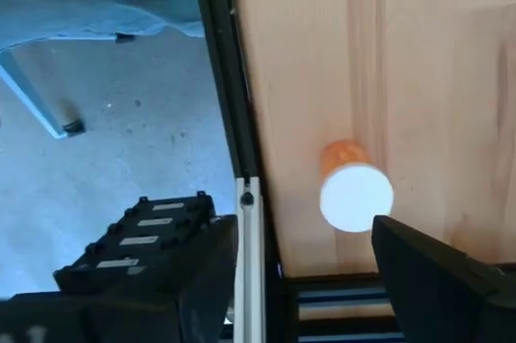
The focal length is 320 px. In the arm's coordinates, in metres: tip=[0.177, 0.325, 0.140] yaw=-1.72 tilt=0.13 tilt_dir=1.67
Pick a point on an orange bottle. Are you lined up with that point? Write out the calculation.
Orange bottle: at (352, 187)
Going straight down, the gripper lands at: (319, 124)
Offset right in the image ≈ 0.022 m
Offset up in the image ≈ -0.022 m
Image right, in the arm's axes = (cos(yaw), sin(yaw)) = (cos(-1.72), sin(-1.72)) = (-0.149, -0.989)
Image up, in the arm's axes = (-sin(yaw), cos(yaw)) = (0.989, -0.149)
Move = offset right × image right + offset up × image up = 0.022 × (-0.149, -0.989) + (-0.022) × (0.989, -0.149) = (-0.025, -0.018) m
New position = tip + move = (0.177, 0.325) + (-0.025, -0.018) = (0.152, 0.307) m
Distance to move = √((-0.025)² + (-0.018)²) = 0.031 m
Lined up (within 0.02 m)? 0.031 ≥ 0.02, so no
